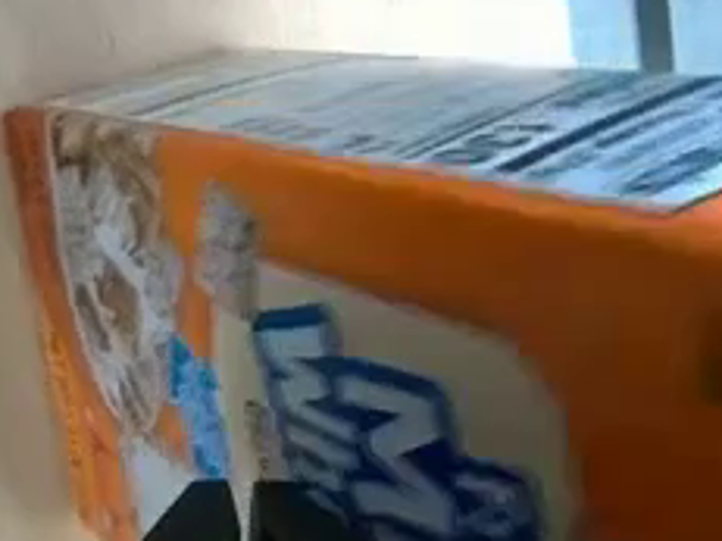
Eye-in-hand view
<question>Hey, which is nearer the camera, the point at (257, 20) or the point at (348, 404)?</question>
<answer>The point at (348, 404).</answer>
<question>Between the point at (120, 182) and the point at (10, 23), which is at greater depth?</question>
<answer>The point at (10, 23).</answer>
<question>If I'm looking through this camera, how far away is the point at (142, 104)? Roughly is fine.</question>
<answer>Roughly 128 mm.</answer>
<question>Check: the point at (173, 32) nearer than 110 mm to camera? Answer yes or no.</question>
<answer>No.</answer>
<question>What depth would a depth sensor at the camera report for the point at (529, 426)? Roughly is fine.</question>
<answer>Roughly 81 mm.</answer>
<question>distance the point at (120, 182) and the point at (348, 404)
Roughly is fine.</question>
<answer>Roughly 43 mm.</answer>
